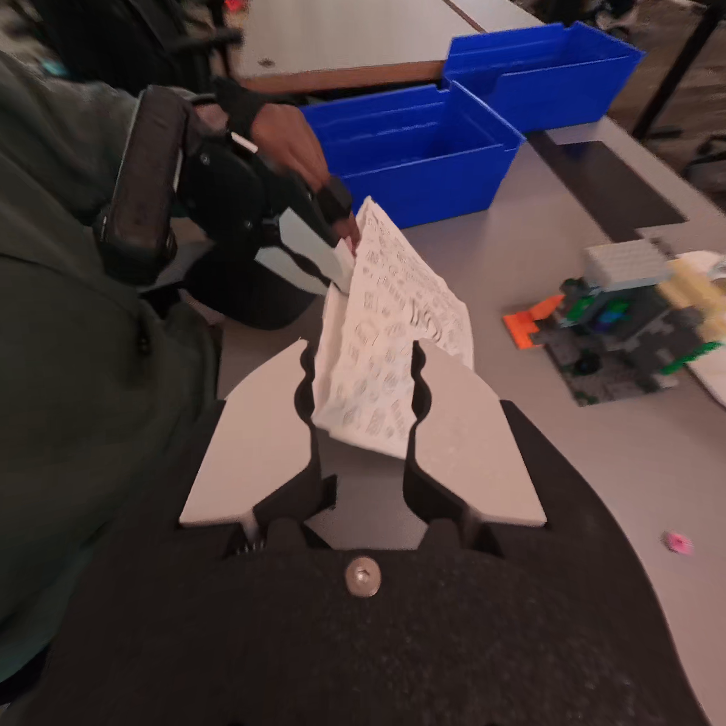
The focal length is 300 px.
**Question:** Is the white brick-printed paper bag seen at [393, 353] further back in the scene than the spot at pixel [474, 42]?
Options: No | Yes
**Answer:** No

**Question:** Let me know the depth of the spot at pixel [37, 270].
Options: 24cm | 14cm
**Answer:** 24cm

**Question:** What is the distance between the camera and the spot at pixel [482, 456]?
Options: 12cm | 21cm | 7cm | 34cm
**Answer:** 7cm

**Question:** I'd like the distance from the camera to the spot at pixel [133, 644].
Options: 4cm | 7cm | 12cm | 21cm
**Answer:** 4cm

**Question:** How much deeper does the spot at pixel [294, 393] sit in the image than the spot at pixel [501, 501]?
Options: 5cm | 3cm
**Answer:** 3cm

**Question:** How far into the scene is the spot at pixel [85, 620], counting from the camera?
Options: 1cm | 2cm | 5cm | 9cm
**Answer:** 5cm

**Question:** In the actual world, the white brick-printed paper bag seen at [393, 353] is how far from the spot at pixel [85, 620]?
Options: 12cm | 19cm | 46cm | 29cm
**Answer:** 19cm

